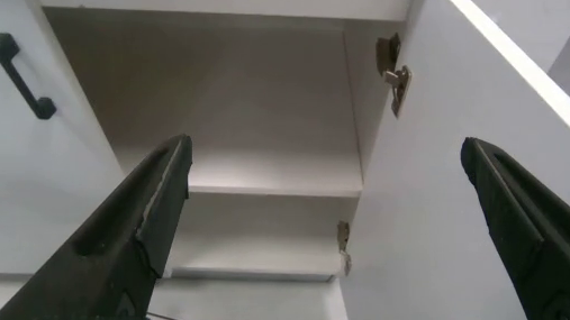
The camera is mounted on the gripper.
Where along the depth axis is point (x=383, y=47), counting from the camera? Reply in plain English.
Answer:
The camera's distance to point (x=383, y=47) comes out to 427 millimetres.
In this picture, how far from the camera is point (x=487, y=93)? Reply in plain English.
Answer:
The picture puts point (x=487, y=93) at a depth of 251 millimetres.
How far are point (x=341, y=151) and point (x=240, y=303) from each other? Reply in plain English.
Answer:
In the real scene, point (x=341, y=151) and point (x=240, y=303) are separated by 461 millimetres, point to point.
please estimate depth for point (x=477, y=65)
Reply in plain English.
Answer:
Along the camera's viewing axis, point (x=477, y=65) is 259 millimetres out.
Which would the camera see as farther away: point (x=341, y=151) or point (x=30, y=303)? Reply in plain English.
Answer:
Of point (x=341, y=151) and point (x=30, y=303), the camera is farther from point (x=341, y=151).
